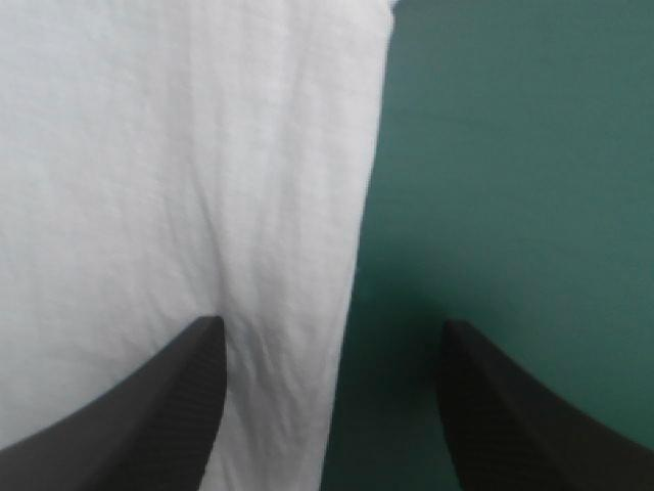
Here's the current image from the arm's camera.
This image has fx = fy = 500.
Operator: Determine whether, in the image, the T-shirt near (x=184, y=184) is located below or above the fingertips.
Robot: above
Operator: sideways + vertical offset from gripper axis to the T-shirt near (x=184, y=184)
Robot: left by 3.4 cm, up by 4.0 cm
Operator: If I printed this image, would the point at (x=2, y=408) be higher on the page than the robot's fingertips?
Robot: no
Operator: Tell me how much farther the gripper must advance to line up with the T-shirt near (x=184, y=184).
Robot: 0.9 cm
